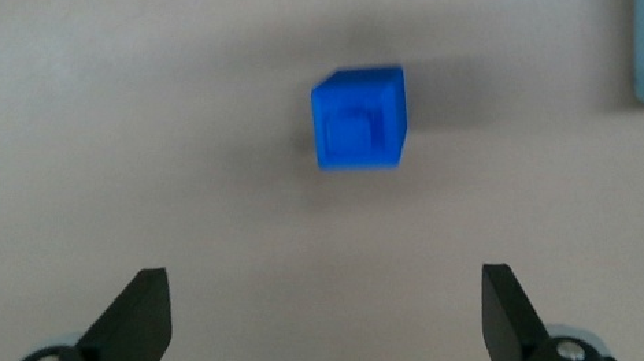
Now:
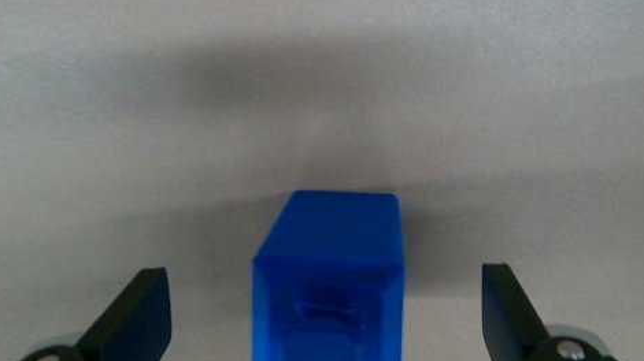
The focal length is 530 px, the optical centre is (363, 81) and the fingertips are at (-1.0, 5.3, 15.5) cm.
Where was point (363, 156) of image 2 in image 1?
[378, 41]
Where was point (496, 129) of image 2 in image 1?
[460, 15]
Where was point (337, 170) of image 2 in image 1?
[362, 51]
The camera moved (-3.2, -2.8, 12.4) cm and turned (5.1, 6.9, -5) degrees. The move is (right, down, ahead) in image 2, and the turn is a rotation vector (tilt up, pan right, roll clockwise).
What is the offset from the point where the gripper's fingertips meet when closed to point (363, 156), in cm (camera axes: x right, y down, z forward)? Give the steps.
Same point in image 1: (378, 41)
Lens distortion: small
Without the rotation = (378, 41) rotated by (-5.1, -6.9, 5) degrees = (315, 87)
Disparity in y = 87 - 156 = -69 px
Pixels from centre = 87 - 81 = 6 px
Depth = (focal length * move down - pixels from centre * move ahead) / disparity = (530 * (-2.8) - 6 * 12.4) / (-69) = (-1484 - 74.4) / (-69) = -1558.4 / (-69) = 22.6 cm
Right of the camera = (x - centre x) * depth / focal length = (363 - 363) * 22.6 / 530 = 0.0 cm
Down from the camera = (y - centre y) * depth / focal length = (156 - 81) * 22.6 / 530 = 3.2 cm
Offset = (right, down, depth) - fingertips = (0.0, 3.2, 22.6) - (-1.0, 5.3, 15.5) = (1.0, -2.1, 7.1) cm
Between the fingers? no
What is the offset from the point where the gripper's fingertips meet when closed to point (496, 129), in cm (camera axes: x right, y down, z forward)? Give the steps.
Same point in image 1: (460, 15)
Lens distortion: small
Without the rotation = (460, 15) rotated by (-5.1, -6.9, 5) degrees = (398, 69)
Disparity in x = 398 - 496 = -98 px
Pixels from centre = 398 - 363 = 35 px
Depth = (focal length * move right - pixels from centre * move ahead) / disparity = (530 * (-3.2) - 35 * 12.4) / (-98) = (-1696 - 434) / (-98) = -2130 / (-98) = 21.7 cm
Right of the camera = (x - centre x) * depth / focal length = (496 - 363) * 21.7 / 530 = 5.4 cm
Down from the camera = (y - centre y) * depth / focal length = (129 - 81) * 21.7 / 530 = 2.0 cm
Offset = (right, down, depth) - fingertips = (5.4, 2.0, 21.7) - (-1.0, 5.3, 15.5) = (6.4, -3.3, 6.2) cm
Between the fingers? no
